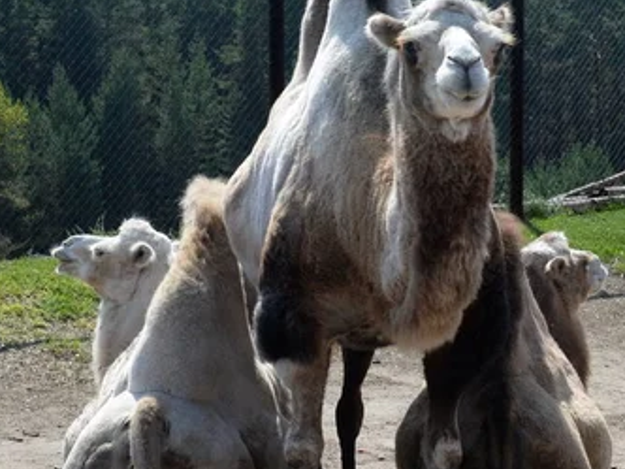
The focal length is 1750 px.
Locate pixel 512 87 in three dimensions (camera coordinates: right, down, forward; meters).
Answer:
(1.61, -1.18, 14.06)

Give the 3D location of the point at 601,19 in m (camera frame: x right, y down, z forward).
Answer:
(4.45, -3.31, 26.92)

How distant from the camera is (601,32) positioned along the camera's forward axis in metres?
26.2

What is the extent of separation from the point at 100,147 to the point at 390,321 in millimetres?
19178

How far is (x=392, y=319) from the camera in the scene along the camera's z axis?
218 inches

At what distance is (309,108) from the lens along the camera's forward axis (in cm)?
613

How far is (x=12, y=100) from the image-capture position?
82.8ft

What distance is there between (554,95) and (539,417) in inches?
902

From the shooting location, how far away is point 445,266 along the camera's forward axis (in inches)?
210

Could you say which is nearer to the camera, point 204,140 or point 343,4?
point 343,4

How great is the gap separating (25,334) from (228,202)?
12.9 feet

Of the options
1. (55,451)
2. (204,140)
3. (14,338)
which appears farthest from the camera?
(204,140)

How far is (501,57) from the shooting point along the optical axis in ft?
17.8

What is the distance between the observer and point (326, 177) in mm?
5784

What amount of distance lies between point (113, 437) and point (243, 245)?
0.91 meters

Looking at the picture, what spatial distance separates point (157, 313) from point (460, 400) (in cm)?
117

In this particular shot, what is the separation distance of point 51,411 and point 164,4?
18512mm

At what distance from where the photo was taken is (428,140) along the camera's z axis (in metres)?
5.24

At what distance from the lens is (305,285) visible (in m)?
5.74

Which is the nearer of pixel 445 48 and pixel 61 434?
pixel 445 48

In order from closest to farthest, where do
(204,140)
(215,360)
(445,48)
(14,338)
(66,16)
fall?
(445,48)
(215,360)
(14,338)
(204,140)
(66,16)

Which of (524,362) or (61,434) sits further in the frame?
(61,434)

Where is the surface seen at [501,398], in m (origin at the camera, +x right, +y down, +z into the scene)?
(0.63, 0.55, 5.85)
